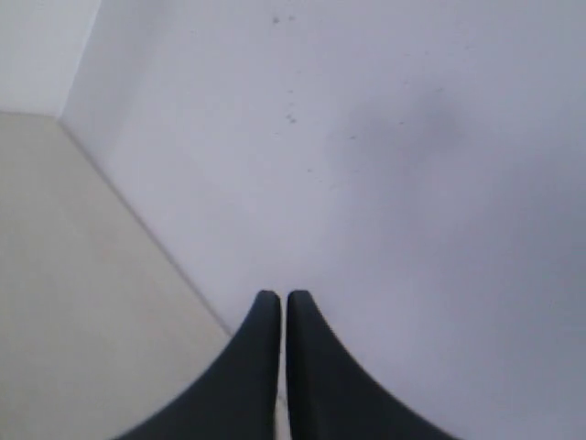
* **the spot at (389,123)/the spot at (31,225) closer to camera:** spot at (389,123)
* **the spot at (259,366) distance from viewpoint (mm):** 80
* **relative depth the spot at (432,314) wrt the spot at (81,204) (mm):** -323
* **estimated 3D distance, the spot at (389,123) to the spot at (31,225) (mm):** 552
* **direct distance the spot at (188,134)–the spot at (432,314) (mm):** 448
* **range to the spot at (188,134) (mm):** 708
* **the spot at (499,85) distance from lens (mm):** 413
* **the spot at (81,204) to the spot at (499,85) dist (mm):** 685
